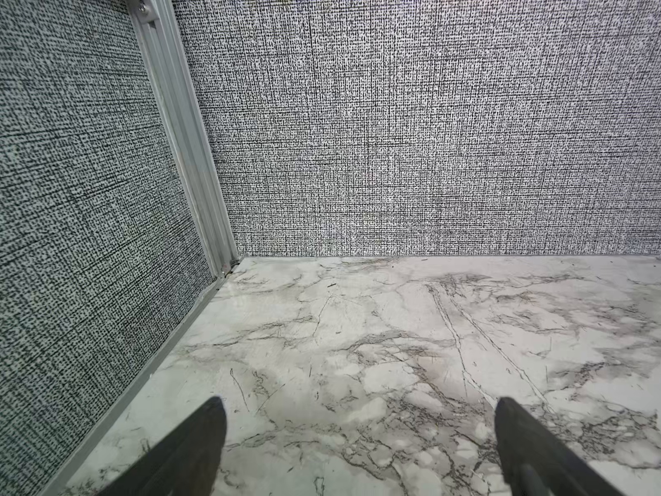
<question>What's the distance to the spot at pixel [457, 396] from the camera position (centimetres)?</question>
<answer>26.4</answer>
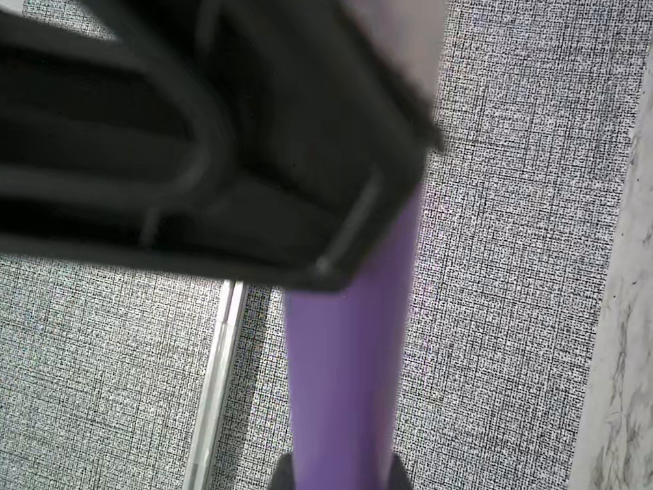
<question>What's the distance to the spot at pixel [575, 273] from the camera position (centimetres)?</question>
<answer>55.8</answer>
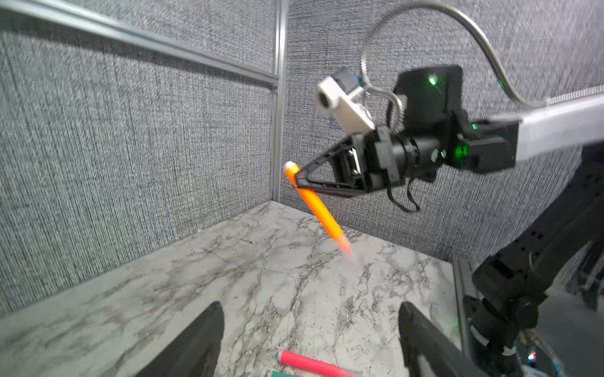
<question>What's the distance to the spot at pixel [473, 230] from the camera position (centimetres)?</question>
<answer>64.6</answer>
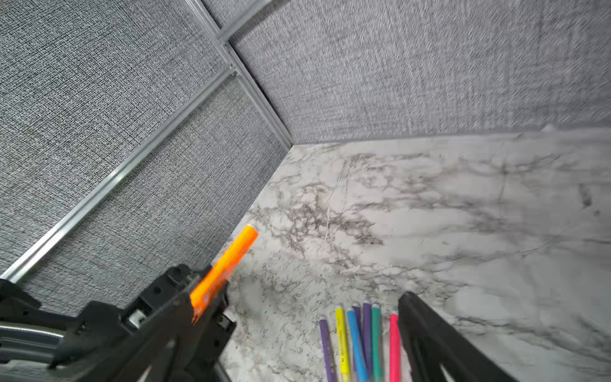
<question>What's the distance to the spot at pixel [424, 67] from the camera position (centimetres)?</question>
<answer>51.6</answer>
